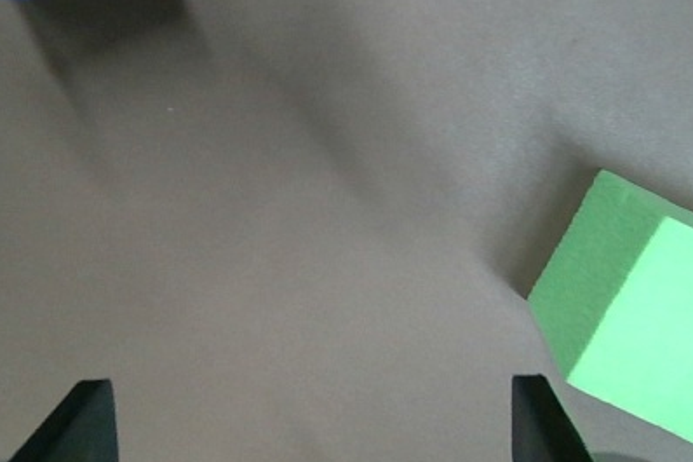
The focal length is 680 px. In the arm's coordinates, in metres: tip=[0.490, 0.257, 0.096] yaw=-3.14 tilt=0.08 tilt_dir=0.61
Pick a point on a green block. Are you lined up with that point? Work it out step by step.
Green block: pixel (666, 314)
Going straight down, the gripper lands at: (346, 249)
Gap right in the image: about 0.101 m
Gap up in the image: about 0.001 m
Image right, in the arm's axes = (cos(yaw), sin(yaw)) = (cos(-3.14), sin(-3.14)) = (-1.000, -0.002)
Image up, in the arm's axes = (-sin(yaw), cos(yaw)) = (0.002, -1.000)
Move = gap right * image right + gap up * image up = 0.101 * (-1.000, -0.002) + 0.001 * (0.002, -1.000) = (-0.101, -0.001) m
Goal = tip + move = (0.490, 0.257) + (-0.101, -0.001) = (0.389, 0.256) m
Distance to move = sqrt((-0.101)^2 + (-0.001)^2) = 0.101 m
Lined up (within 0.02 m)? 0.101 >= 0.02, so no
